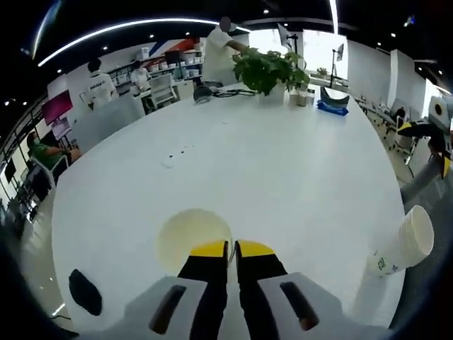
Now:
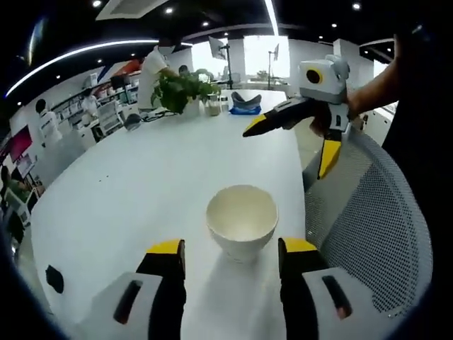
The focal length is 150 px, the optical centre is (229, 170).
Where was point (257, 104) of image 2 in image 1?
[344, 105]
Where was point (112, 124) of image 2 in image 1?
[165, 97]
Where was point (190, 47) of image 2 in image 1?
[247, 33]
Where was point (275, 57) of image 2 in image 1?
[339, 57]
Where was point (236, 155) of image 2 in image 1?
[350, 159]
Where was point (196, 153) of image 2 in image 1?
[308, 146]
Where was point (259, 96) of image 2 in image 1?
[348, 97]
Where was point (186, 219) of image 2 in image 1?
[328, 232]
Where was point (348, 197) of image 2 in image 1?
out of view
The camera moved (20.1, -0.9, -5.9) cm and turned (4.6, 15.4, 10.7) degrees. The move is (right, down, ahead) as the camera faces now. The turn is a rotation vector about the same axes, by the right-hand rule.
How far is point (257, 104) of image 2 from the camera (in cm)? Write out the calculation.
Same point in image 1: (344, 105)
Lens distortion: too large to triangulate
Depth ≈ 74.3 cm
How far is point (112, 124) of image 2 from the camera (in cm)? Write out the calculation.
Same point in image 1: (165, 97)
Lens distortion: too large to triangulate
Depth ≈ 209.6 cm
